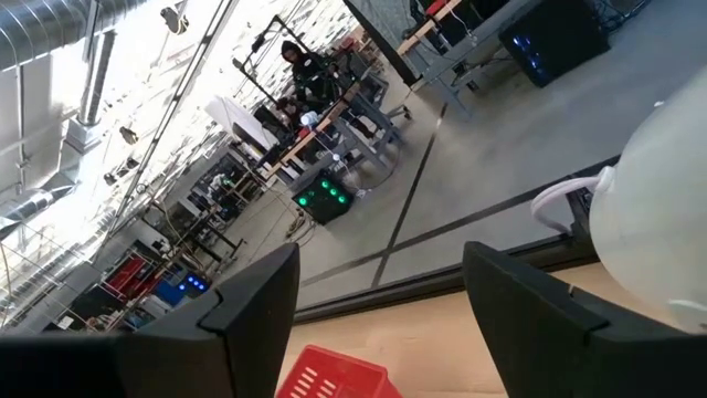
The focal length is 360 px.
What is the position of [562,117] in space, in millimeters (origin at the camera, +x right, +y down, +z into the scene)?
(1202, -458, 2038)

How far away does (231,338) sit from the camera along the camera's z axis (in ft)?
0.198

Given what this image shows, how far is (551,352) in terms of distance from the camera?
6.7 centimetres

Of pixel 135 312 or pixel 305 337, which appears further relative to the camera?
pixel 135 312

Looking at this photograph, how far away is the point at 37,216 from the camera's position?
4386 millimetres

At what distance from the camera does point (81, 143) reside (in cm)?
426.8

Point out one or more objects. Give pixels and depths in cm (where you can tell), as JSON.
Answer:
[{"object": "person", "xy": [304, 66], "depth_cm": 341.3}, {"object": "red mesh basket", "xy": [331, 376]}, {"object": "wooden table", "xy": [420, 332], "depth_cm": 36.3}]

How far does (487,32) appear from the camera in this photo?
8.013 feet

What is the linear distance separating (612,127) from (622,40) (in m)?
0.874

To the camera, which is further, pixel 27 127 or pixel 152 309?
pixel 152 309

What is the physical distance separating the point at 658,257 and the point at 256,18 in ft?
14.611

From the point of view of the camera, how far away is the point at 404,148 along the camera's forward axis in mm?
3821

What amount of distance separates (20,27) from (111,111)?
78.27 inches

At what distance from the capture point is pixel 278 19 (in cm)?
346.9

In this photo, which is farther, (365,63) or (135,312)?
(135,312)

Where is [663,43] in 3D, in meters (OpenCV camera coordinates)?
(1.593, -0.790, 1.824)

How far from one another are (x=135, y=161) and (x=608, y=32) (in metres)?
5.083

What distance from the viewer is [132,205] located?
471.0cm
